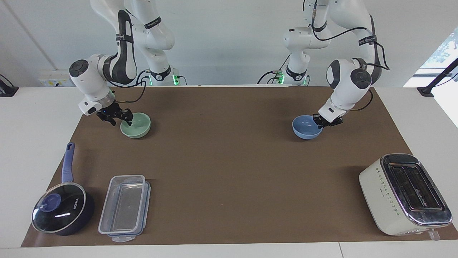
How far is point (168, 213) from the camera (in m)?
0.84
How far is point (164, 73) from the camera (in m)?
1.28
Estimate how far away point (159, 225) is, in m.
0.82
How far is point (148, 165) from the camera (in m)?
0.95
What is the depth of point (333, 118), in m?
0.81
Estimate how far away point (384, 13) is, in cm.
158.2
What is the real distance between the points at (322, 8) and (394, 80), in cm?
164.4
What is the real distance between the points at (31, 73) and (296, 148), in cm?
221.8
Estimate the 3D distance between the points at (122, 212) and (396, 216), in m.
0.97
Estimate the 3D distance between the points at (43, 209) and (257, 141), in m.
0.83
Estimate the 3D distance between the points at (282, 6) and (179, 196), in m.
1.40
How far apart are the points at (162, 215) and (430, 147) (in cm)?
125.5
